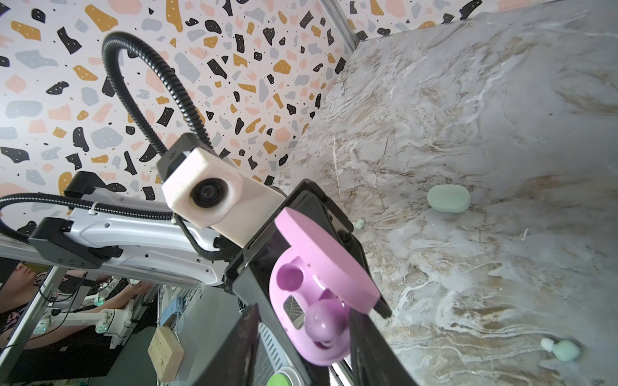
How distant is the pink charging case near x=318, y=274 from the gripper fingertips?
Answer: The gap is 0.8 inches.
